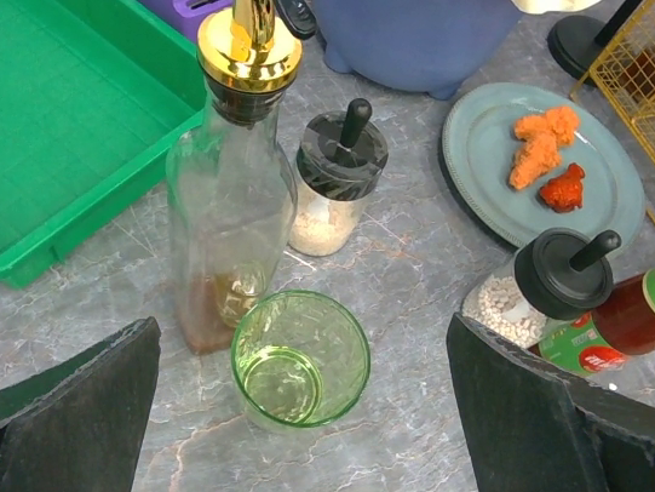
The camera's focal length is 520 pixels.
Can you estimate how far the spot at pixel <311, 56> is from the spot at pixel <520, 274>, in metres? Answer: The vector from the spot at pixel <520, 274> to the spot at pixel <311, 56> has a length of 0.326m.
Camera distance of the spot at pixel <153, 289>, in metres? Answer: Seen from the camera, the spot at pixel <153, 289> lies at a depth of 0.395m.
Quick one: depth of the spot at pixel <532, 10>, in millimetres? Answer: The distance between the lens and the spot at pixel <532, 10> is 375mm.
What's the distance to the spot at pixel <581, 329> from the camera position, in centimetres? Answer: Measured from the camera, the spot at pixel <581, 329> is 38.7cm away.
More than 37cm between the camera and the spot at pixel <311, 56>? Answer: Yep
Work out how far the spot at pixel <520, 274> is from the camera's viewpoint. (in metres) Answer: Relative to the camera, the spot at pixel <520, 274> sits at a depth of 0.369m.
